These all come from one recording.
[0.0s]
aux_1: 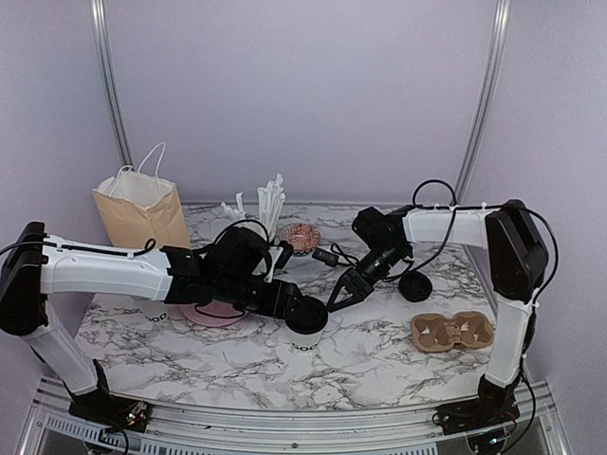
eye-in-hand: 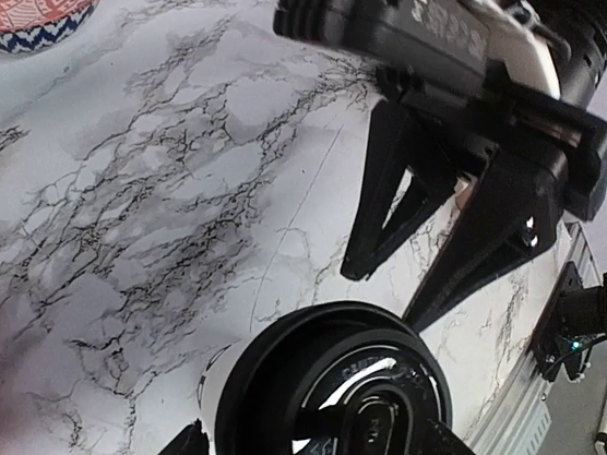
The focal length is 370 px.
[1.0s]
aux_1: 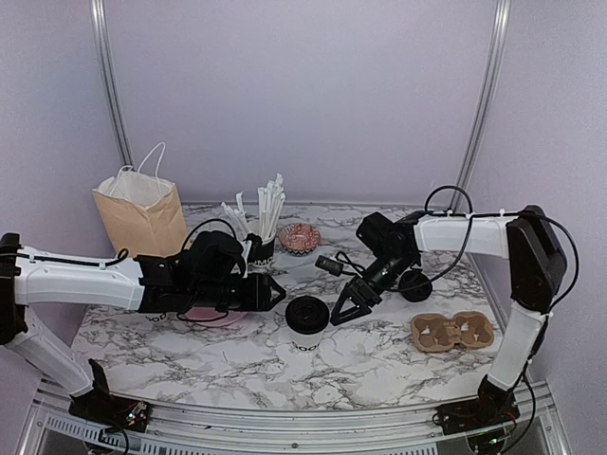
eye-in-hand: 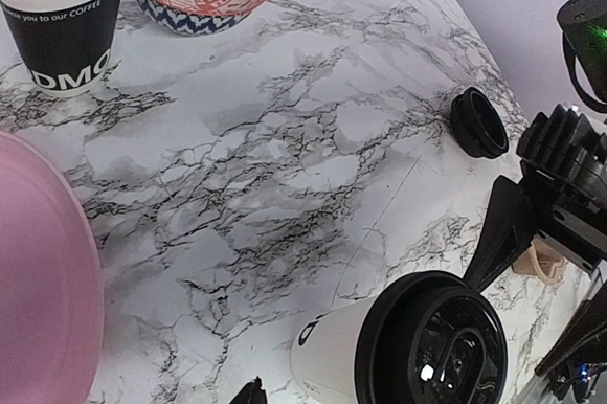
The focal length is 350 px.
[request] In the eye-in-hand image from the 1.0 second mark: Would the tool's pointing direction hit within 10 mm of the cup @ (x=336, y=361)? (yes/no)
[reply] no
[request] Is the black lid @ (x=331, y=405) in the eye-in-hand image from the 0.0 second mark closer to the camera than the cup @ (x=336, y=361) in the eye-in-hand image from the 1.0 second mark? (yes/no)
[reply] yes
